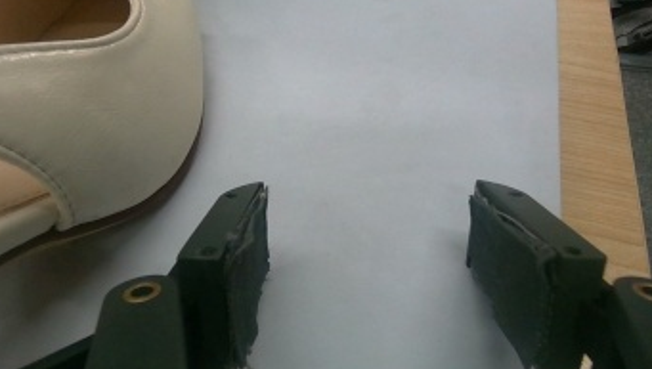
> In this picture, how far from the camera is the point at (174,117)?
Around 11.7 centimeters
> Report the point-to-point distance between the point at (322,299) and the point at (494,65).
Around 10.7 centimeters
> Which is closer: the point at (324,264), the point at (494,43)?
The point at (324,264)
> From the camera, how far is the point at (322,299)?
Around 9.9 centimeters
